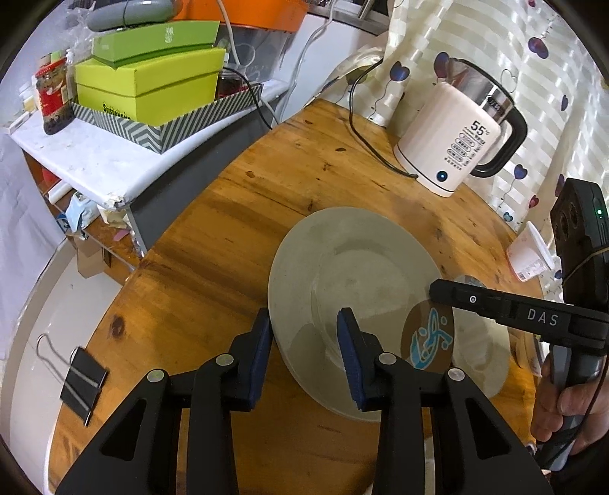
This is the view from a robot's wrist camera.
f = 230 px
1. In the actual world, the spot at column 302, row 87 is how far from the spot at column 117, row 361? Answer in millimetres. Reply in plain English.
Straight line: 596 millimetres.
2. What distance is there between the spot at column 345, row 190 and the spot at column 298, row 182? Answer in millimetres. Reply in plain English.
~57 millimetres
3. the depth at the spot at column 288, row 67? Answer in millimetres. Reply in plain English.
Somewhere near 429 millimetres.
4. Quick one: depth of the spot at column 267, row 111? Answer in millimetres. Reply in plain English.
Around 396 millimetres.
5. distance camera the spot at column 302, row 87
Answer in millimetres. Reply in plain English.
The spot at column 302, row 87 sits about 454 millimetres away.
